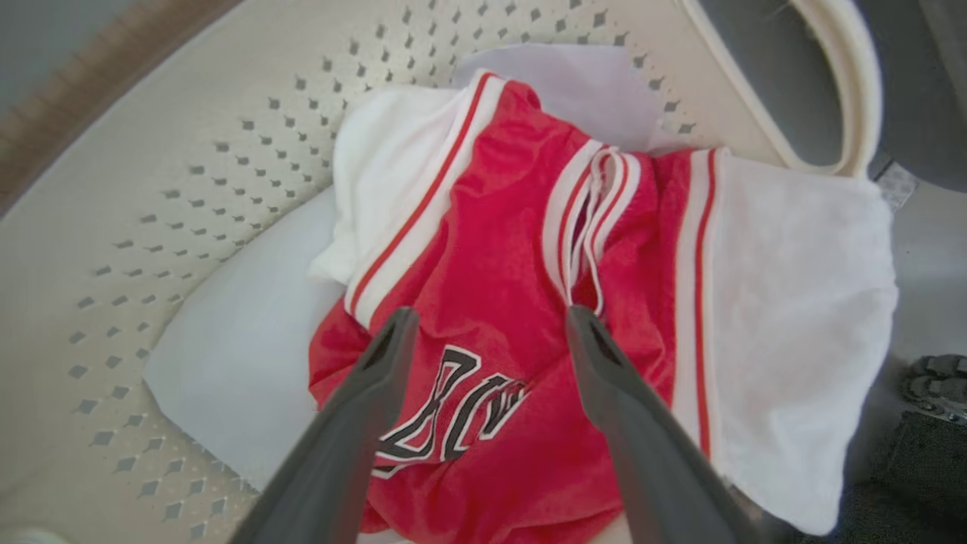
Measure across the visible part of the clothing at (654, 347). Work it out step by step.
Physical size ≈ 19.5 cm
Endpoints: (347, 286), (864, 390)
Size in the image = √((864 - 347)² + (390 - 286)²) = 527 px
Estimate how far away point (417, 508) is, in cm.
13.9
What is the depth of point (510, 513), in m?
0.135
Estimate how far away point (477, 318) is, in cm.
14.7
